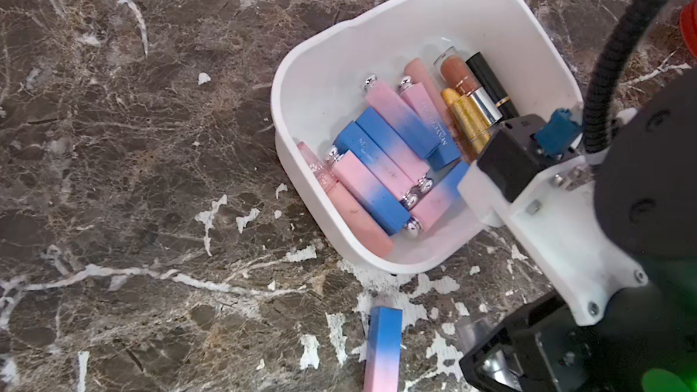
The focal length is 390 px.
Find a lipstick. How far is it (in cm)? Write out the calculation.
Location: (401, 117)
Edges: (365, 79), (432, 151)
Apparent size = √((432 - 365)² + (151 - 79)²) = 98 px
True size ≈ 8.0 cm
Depth = focal length × true size / apparent size = 390 × 8.0 / 98 = 31.8 cm
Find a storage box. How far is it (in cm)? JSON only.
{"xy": [467, 11], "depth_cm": 35.5}
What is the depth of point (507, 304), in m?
0.343
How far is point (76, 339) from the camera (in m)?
0.250
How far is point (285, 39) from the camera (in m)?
0.335
